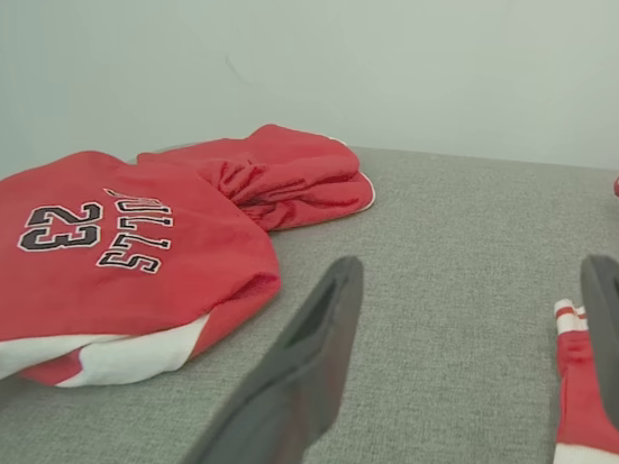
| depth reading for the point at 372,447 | 21.2 centimeters |
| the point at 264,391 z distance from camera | 7.9 centimeters |
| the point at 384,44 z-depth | 61.3 centimeters |
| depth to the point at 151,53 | 70.8 centimeters |
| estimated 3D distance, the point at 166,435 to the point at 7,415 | 7.2 centimeters |
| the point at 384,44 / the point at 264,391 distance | 58.9 centimeters |
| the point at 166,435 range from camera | 23.5 centimeters |
